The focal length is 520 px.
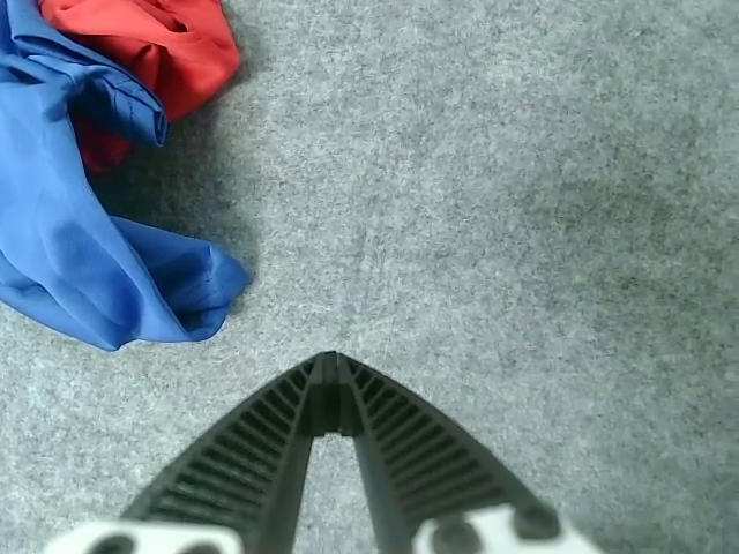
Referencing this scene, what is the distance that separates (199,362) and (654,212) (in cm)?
25.1

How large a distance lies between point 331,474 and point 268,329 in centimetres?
8.5

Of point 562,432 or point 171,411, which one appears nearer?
point 562,432

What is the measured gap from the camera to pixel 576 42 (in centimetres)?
26.3

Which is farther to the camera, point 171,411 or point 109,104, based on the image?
point 171,411

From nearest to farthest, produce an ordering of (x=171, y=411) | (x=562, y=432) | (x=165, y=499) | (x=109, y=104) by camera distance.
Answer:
(x=165, y=499) < (x=109, y=104) < (x=562, y=432) < (x=171, y=411)

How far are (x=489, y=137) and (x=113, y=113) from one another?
0.182m

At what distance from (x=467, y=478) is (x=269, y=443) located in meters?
0.037

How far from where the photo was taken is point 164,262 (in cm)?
25.0

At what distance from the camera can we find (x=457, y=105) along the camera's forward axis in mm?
271

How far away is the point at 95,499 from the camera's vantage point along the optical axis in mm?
302

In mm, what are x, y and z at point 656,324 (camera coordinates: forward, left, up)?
(257, -142, -23)

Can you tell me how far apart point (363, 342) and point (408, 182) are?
8.8cm

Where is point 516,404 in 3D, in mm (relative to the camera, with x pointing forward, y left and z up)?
(267, -76, -64)

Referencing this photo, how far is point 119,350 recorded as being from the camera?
0.301 m

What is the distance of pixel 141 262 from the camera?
23.0cm

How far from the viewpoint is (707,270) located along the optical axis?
9.98 inches

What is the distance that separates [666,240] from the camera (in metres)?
0.256

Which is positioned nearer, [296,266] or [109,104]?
[109,104]

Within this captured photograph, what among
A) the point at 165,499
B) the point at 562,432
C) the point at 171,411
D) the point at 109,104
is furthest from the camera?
the point at 171,411

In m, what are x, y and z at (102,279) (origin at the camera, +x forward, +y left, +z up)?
(0.243, 0.124, -0.001)

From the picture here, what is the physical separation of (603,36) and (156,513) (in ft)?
0.929

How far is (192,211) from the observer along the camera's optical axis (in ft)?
0.964
